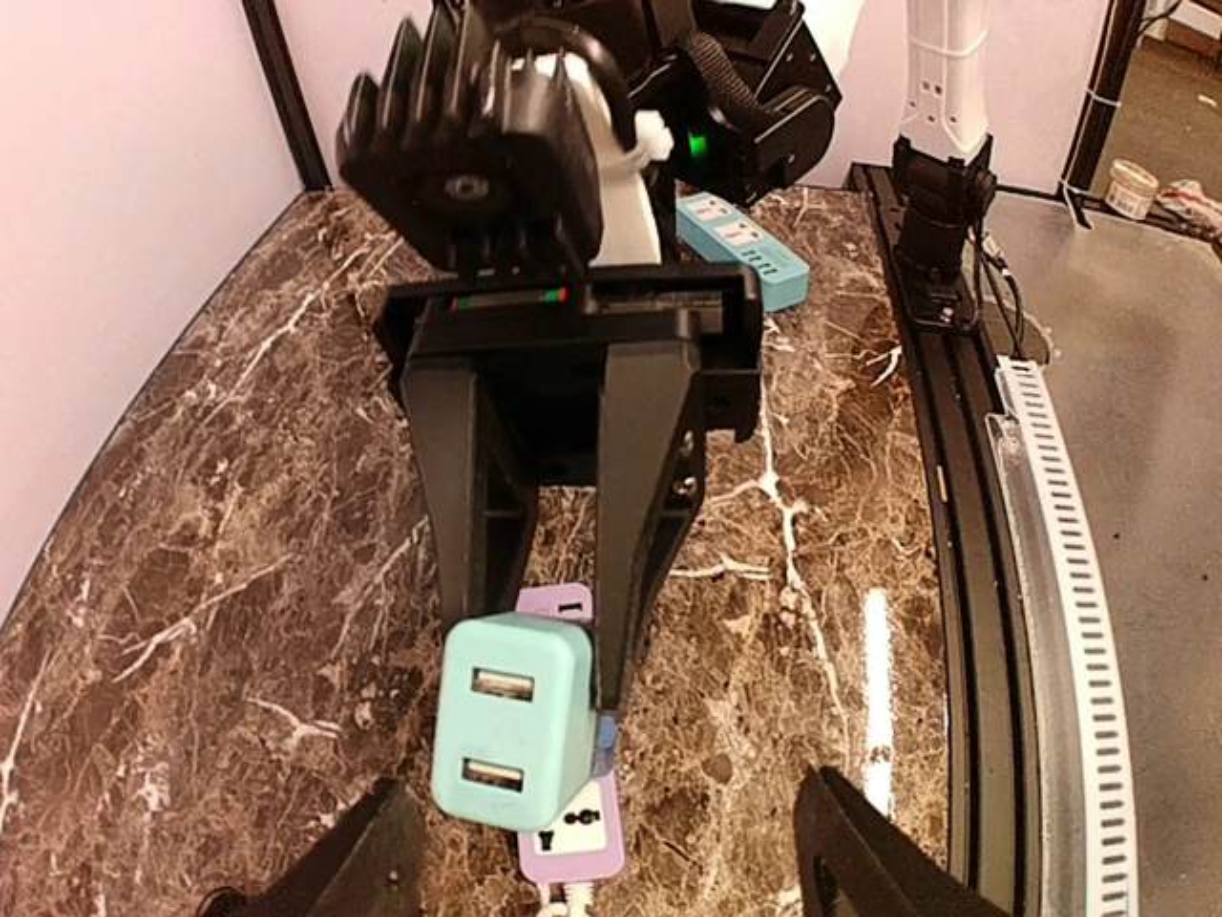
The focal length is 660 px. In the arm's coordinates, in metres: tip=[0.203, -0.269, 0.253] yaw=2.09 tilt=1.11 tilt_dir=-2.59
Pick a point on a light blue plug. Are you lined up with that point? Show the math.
Light blue plug: at (516, 717)
Where the gripper would land if lowered straight down: (645, 882)
Error right in the image ~ -0.018 m
Error up in the image ~ 0.018 m
Image right, in the arm's axes = (cos(yaw), sin(yaw)) = (cos(2.09), sin(2.09)) = (-0.496, 0.868)
Image up, in the arm's axes = (-sin(yaw), cos(yaw)) = (-0.868, -0.496)
Move = error right * image right + error up * image up = -0.018 * (-0.496, 0.868) + 0.018 * (-0.868, -0.496) = (-0.007, -0.025) m
Goal = tip + move = (0.203, -0.269) + (-0.007, -0.025) = (0.196, -0.294) m
Distance to move = sqrt((-0.007)**2 + (-0.025)**2) = 0.026 m
Lined up (within 0.02 m)? 0.026 >= 0.02, so no
